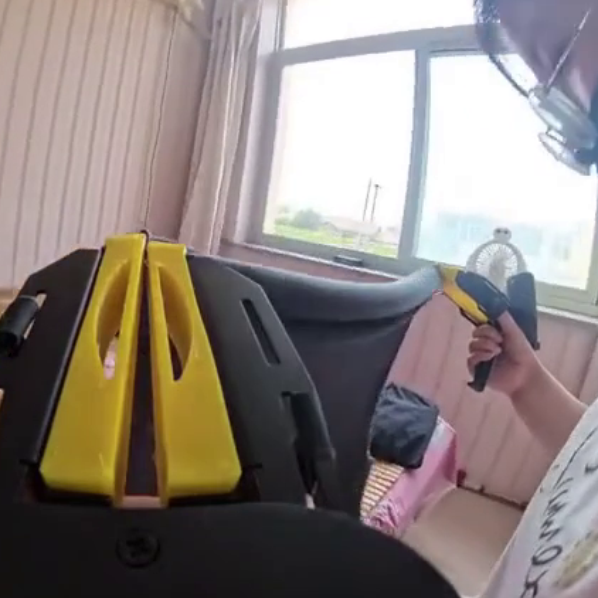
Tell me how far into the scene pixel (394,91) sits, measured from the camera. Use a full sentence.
From where the picture was taken, pixel (394,91) is about 2.28 m away.
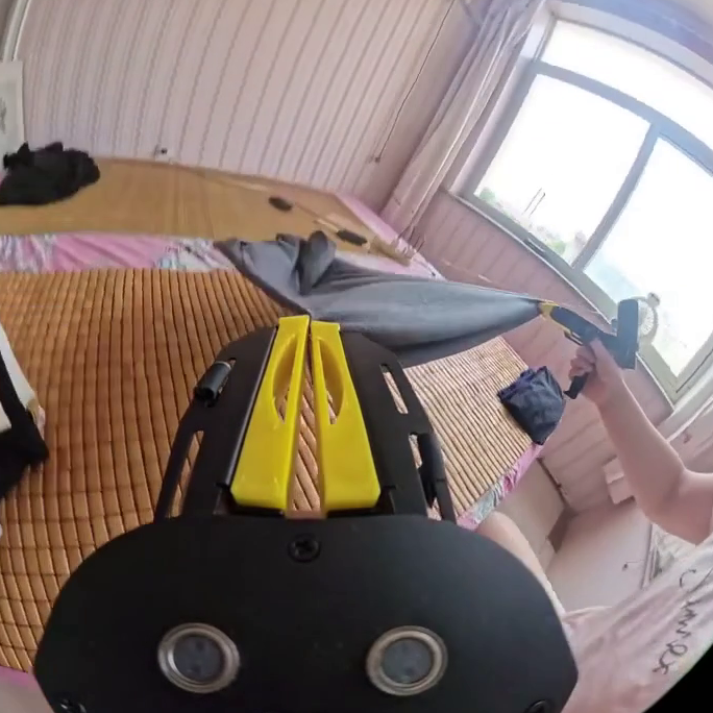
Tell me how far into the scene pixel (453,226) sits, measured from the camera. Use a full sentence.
From where the picture was taken, pixel (453,226) is about 2.07 m away.
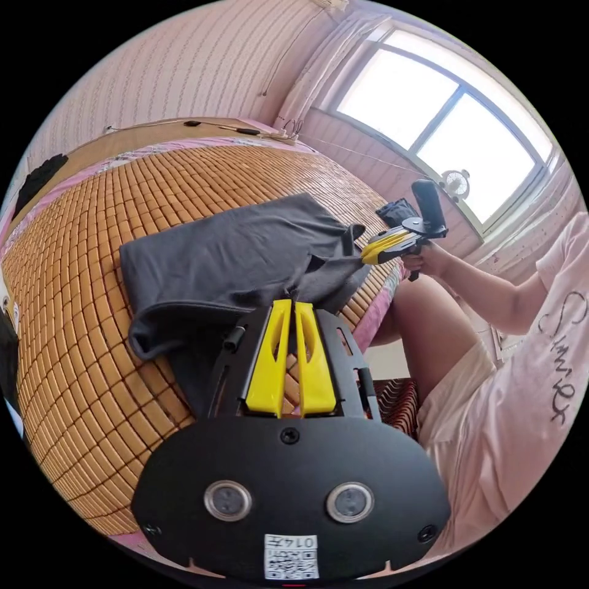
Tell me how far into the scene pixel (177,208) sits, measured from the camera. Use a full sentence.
From where the picture was taken, pixel (177,208) is about 0.28 m away.
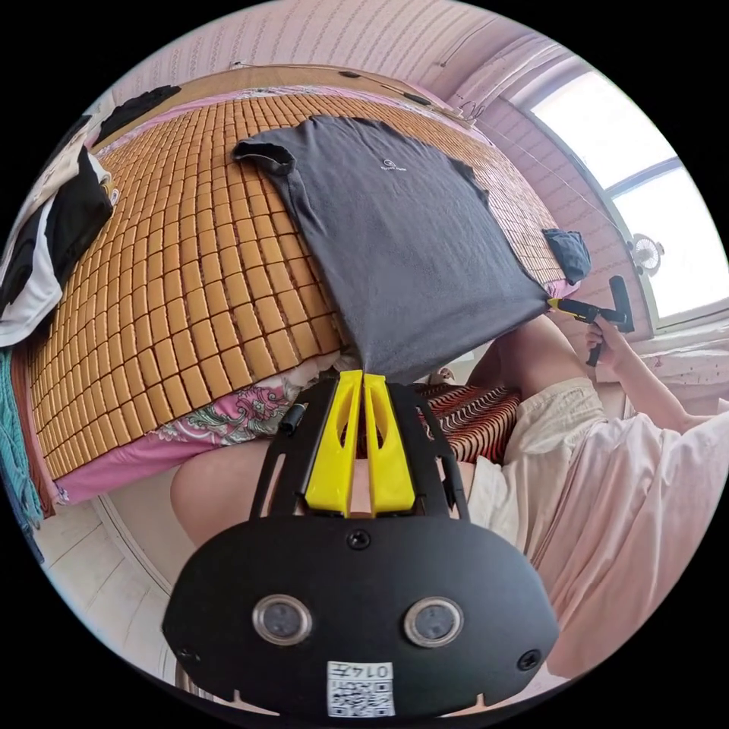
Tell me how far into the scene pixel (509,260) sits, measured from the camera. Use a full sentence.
From where the picture was taken, pixel (509,260) is about 0.39 m away.
